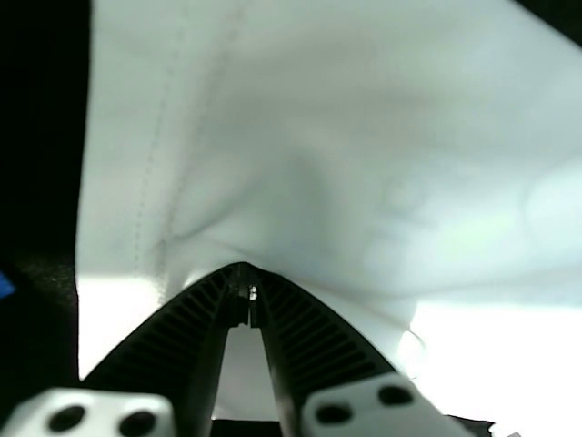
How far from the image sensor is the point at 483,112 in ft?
0.401

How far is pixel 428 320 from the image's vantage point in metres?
0.160

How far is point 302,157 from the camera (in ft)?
0.424

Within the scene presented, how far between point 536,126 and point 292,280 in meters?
0.091

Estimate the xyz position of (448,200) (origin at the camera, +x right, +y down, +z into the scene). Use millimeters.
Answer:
(55, -4, 136)

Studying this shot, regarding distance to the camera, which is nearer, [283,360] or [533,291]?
[283,360]

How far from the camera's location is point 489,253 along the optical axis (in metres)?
0.144

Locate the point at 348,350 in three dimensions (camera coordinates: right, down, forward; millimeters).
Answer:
(18, 36, 108)

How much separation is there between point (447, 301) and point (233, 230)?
0.277ft

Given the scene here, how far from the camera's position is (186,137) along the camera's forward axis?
0.125 m

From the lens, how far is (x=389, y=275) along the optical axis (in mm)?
149

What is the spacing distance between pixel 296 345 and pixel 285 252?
40 millimetres

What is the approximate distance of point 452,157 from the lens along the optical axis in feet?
0.424

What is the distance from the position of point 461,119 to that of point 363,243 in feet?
0.163

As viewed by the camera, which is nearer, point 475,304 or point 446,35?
point 446,35

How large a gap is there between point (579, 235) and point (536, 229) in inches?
0.54

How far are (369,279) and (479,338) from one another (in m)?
0.054

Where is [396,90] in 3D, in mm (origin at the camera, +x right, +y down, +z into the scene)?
(33, -35, 120)

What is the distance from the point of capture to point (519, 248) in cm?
14.3

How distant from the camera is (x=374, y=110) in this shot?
0.402 feet

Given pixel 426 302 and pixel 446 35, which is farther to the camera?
pixel 426 302
